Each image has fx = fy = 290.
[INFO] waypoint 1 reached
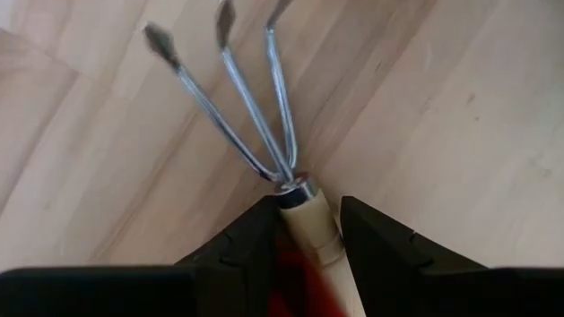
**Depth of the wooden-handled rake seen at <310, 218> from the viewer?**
10.1 centimetres

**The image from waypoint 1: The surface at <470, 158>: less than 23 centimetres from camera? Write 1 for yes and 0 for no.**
1

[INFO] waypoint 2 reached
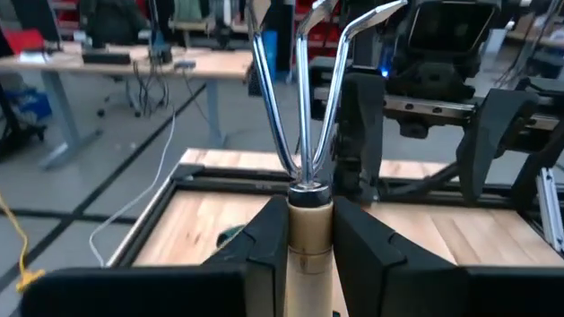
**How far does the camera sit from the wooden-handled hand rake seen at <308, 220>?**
9.3 centimetres

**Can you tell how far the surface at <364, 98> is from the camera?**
19.8 centimetres

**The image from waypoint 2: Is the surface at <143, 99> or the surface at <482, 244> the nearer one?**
the surface at <482, 244>

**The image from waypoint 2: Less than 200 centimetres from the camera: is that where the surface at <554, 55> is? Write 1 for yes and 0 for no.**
0

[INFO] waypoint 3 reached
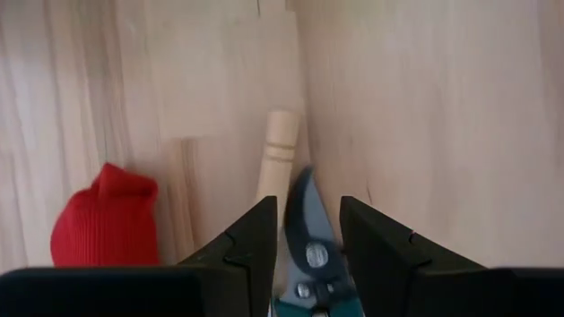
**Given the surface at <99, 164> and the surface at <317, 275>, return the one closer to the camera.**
the surface at <317, 275>

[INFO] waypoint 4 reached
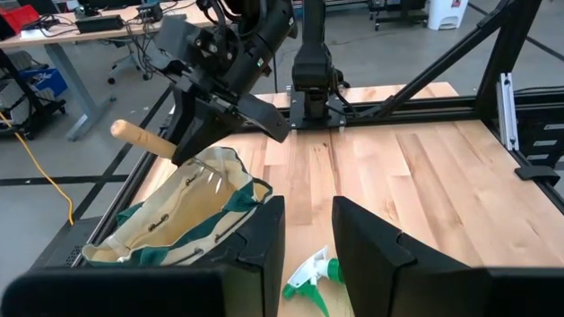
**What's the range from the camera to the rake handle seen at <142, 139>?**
26.4 centimetres

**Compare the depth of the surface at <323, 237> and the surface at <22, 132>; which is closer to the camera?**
the surface at <323, 237>

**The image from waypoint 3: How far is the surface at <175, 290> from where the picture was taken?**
3.5 centimetres

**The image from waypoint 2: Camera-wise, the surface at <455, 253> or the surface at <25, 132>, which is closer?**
the surface at <455, 253>

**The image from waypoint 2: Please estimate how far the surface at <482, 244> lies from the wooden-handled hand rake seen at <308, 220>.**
56.8 centimetres

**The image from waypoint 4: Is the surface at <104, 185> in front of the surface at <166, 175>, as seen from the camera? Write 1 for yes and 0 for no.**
0

